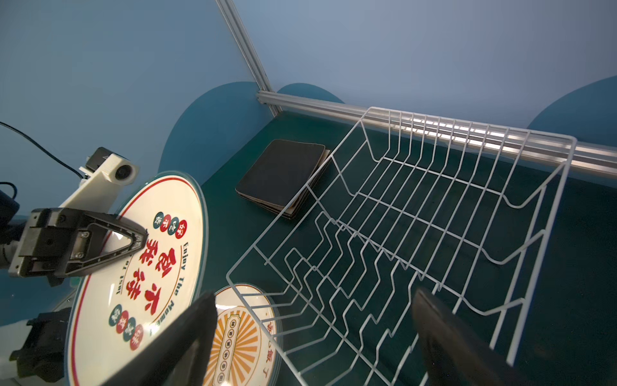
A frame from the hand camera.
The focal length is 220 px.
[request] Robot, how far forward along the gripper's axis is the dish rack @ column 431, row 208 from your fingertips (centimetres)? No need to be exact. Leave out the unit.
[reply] 28
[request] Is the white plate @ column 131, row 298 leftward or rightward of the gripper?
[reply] left
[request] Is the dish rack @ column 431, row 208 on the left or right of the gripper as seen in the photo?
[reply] right
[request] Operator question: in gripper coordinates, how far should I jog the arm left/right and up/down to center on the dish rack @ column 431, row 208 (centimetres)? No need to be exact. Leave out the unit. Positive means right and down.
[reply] (24, 15)
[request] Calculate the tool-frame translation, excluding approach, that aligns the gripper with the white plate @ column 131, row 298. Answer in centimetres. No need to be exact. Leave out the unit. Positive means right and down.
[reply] (-17, 11)
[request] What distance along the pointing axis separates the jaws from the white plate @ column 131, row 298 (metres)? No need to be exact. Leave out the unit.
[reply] 0.08
